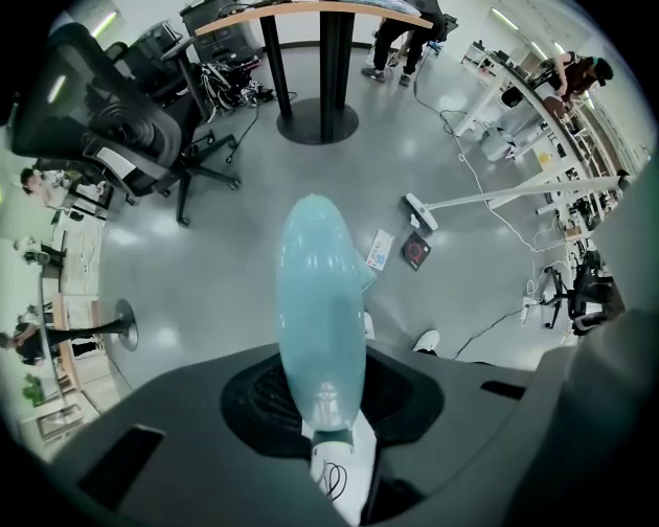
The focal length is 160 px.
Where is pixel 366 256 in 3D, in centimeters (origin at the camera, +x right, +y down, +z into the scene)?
(19.0, -3.5, 79.2)

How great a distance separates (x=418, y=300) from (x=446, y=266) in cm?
27.2

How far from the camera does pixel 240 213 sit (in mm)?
810

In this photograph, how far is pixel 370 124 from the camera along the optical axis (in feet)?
2.961

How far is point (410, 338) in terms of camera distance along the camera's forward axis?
2.510ft

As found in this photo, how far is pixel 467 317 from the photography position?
0.780m

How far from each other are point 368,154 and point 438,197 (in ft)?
1.722

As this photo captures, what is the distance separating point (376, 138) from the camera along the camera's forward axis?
88.6 centimetres

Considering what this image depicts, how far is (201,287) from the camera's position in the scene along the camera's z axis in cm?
76.7

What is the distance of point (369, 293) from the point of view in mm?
781

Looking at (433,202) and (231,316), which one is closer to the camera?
(231,316)

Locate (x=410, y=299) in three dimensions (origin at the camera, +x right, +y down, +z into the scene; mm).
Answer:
(435, 195, 783)

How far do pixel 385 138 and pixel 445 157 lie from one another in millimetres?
485

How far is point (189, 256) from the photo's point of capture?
781 mm

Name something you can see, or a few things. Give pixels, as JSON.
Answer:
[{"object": "teal dustpan handle", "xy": [322, 312]}]

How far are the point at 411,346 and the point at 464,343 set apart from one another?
0.415 meters

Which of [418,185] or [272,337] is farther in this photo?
[418,185]
